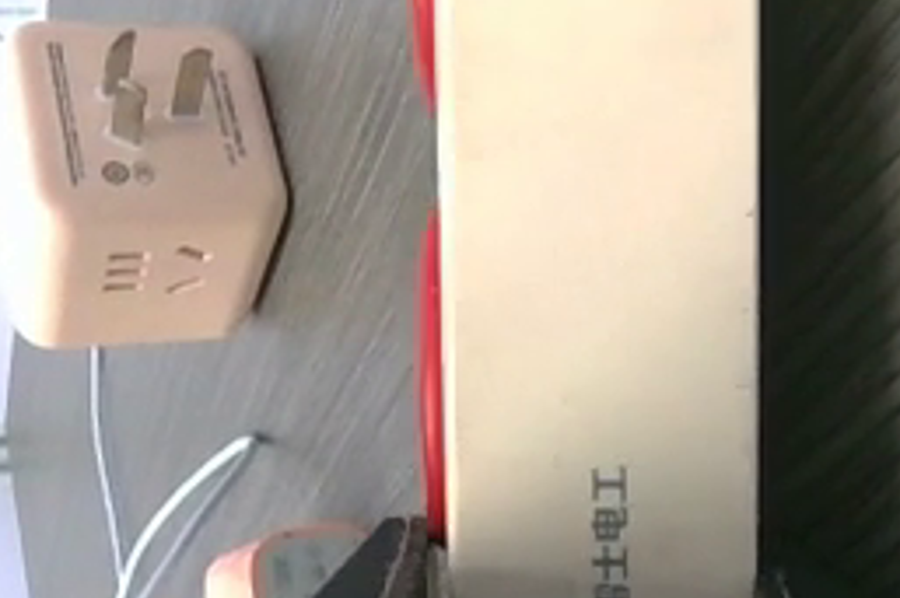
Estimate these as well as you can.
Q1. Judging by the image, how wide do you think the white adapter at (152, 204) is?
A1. ~5.5 centimeters

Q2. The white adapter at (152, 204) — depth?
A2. ~29.7 centimeters

